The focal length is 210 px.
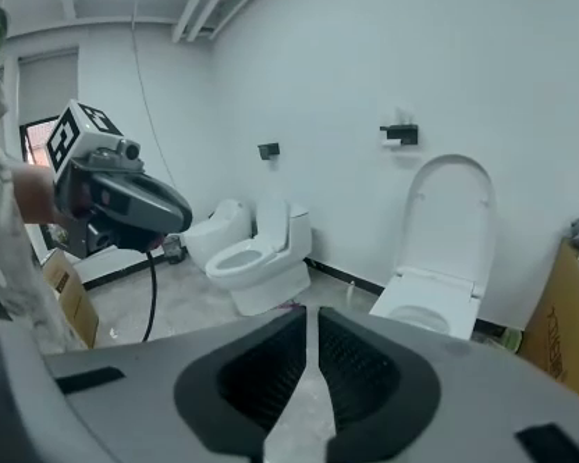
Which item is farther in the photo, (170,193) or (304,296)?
(304,296)

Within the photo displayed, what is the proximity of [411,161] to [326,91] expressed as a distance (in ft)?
2.39

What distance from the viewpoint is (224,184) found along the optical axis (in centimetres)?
272.1

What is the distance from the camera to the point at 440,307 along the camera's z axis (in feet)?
2.36

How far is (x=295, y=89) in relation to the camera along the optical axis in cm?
137.1

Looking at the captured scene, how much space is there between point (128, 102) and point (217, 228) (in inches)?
69.03

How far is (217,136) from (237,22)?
4.484ft

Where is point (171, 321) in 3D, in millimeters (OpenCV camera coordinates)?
(-909, 706, 1504)

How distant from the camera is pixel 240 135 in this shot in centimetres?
216.0

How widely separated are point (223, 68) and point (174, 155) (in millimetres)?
1162

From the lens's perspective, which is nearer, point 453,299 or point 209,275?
point 453,299

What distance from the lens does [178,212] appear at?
0.662 feet

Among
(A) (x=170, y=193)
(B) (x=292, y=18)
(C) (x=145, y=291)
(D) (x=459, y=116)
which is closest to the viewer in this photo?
(A) (x=170, y=193)

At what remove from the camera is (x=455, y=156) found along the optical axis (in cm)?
64.2

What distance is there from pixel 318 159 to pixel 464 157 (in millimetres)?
999

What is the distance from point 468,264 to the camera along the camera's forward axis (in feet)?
2.24

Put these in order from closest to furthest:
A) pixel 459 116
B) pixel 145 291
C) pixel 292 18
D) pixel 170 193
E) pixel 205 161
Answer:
pixel 170 193 → pixel 459 116 → pixel 292 18 → pixel 145 291 → pixel 205 161

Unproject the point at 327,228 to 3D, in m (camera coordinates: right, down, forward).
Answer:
(0.301, -0.020, 1.646)

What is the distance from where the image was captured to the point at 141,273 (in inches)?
88.98

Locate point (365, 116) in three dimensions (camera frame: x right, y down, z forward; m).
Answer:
(0.435, -0.670, 1.064)

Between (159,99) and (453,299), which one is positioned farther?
(159,99)

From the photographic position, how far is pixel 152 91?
74.53 inches

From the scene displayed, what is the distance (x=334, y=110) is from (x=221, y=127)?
68.94 inches
